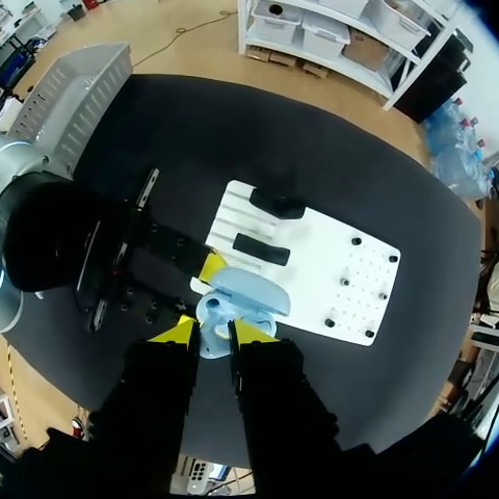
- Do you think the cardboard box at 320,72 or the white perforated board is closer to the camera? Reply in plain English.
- Of the cardboard box at 320,72 and the white perforated board, the lower depth value goes to the white perforated board.
